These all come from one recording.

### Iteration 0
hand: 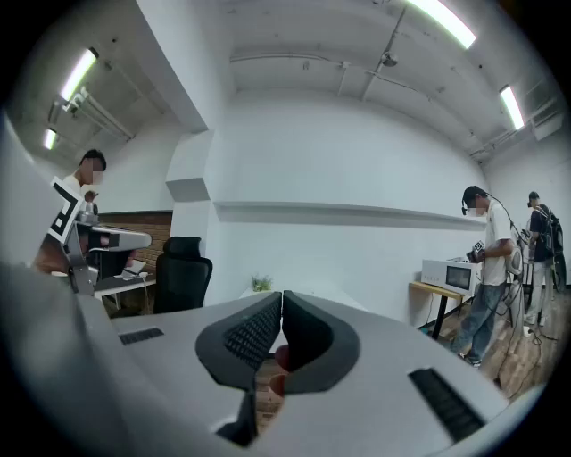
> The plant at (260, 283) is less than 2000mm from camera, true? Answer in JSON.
{"answer": true}

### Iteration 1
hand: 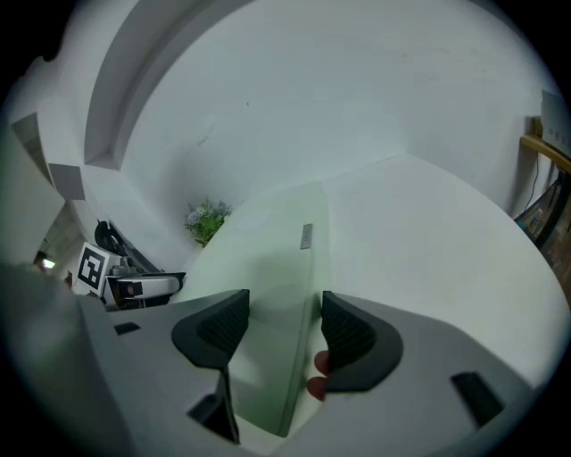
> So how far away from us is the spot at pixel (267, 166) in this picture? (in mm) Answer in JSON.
{"answer_mm": 371}
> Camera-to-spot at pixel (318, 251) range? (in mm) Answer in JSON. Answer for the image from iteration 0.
{"answer_mm": 1170}
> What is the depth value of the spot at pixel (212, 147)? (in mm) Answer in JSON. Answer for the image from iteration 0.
{"answer_mm": 980}
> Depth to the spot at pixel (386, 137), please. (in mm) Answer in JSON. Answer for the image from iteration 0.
{"answer_mm": 1235}
